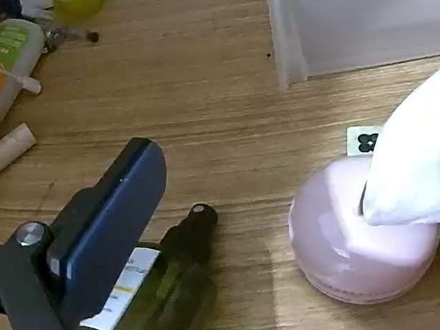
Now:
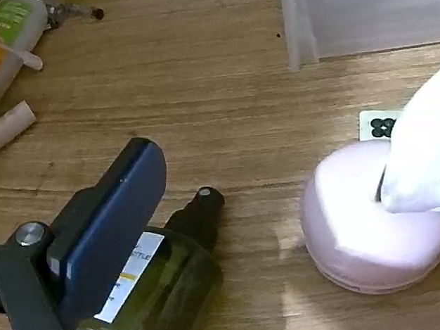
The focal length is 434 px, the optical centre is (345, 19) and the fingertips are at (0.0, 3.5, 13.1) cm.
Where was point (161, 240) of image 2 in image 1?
[156, 255]
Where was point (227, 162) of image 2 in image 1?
[220, 181]
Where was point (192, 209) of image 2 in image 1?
[187, 225]
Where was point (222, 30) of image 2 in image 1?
[215, 52]
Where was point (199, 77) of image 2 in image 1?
[195, 99]
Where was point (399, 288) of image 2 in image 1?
[388, 298]
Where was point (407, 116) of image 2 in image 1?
[387, 131]
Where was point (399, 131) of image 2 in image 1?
[380, 147]
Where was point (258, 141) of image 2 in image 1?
[250, 160]
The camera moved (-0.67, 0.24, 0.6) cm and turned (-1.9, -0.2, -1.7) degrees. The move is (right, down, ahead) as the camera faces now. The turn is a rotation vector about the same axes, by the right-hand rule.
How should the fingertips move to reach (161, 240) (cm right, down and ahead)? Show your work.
Same point in image 1: (156, 255)
Lens distortion: too large to triangulate
Estimated depth: about 12.7 cm
Right of the camera: about -6.4 cm
Down from the camera: about 7.7 cm
Offset = (right, down, depth) - fingertips = (-6.4, 7.7, 12.7) - (0.0, 3.5, 13.1) = (-6.4, 4.2, -0.4) cm
Between the fingers? no
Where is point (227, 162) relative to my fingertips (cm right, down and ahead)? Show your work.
Same point in image 1: (220, 181)
Lens distortion: too large to triangulate
Estimated depth: about 20.2 cm
Right of the camera: about -5.9 cm
Down from the camera: about 7.1 cm
Offset = (right, down, depth) - fingertips = (-5.9, 7.1, 20.2) - (0.0, 3.5, 13.1) = (-5.9, 3.6, 7.1) cm
Between the fingers? no
